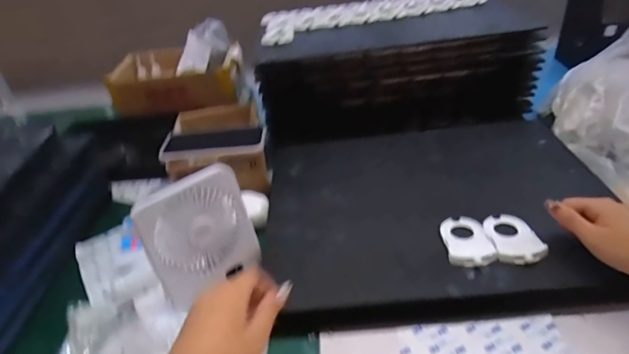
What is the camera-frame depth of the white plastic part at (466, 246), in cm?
51.0
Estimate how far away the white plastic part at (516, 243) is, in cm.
50.7
